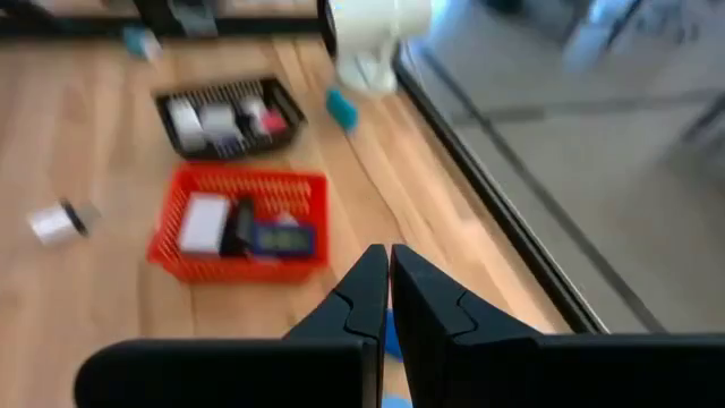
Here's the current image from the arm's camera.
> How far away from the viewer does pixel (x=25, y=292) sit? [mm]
322
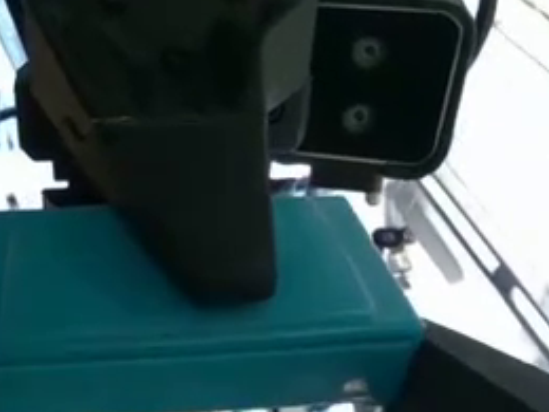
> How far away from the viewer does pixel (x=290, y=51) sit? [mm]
141
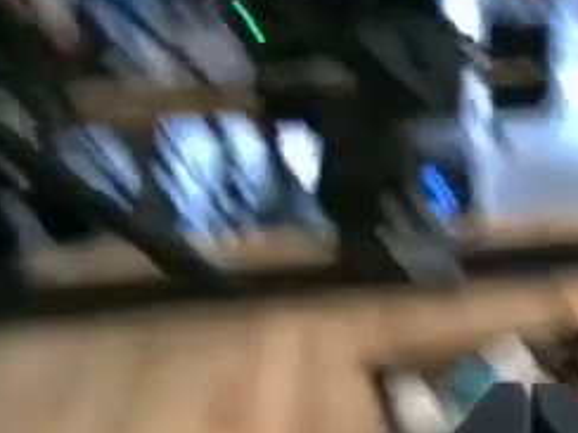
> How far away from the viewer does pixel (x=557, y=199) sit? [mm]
3058
